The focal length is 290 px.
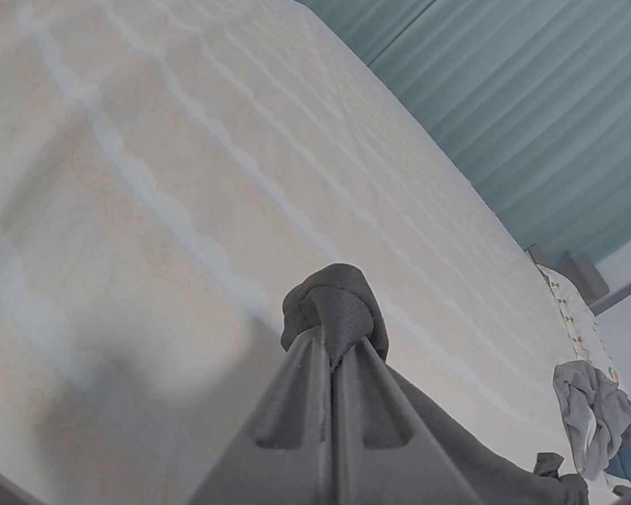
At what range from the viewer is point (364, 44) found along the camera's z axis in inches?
46.01

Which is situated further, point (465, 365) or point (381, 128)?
point (381, 128)

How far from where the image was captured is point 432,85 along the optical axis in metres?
1.17

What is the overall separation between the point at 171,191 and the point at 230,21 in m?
0.32

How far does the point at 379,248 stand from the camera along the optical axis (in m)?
0.27

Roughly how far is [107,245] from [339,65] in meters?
0.65

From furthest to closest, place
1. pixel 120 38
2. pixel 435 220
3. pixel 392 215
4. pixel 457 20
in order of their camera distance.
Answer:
pixel 457 20 > pixel 435 220 > pixel 392 215 > pixel 120 38

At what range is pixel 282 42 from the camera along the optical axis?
1.310 feet

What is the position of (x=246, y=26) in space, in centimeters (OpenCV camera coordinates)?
(-10.6, -32.0, 33.8)

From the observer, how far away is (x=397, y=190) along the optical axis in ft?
1.24

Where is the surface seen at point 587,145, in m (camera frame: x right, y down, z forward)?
(1.392, -0.466, 1.069)

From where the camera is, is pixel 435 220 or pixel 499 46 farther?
pixel 499 46

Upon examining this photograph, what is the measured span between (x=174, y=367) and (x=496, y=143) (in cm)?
156.6

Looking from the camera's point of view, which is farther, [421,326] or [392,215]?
[392,215]

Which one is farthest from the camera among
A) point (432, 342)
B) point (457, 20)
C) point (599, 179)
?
point (599, 179)

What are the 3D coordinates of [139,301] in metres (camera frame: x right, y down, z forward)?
(-0.072, 0.023, 0.114)

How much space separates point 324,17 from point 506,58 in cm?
92.3

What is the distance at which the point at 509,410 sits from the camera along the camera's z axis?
281 mm

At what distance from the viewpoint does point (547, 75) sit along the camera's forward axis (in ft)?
3.15

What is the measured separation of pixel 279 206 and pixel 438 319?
0.19m

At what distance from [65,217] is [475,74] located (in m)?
1.52

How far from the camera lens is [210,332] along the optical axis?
0.427 ft

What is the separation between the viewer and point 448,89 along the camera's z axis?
115.6cm
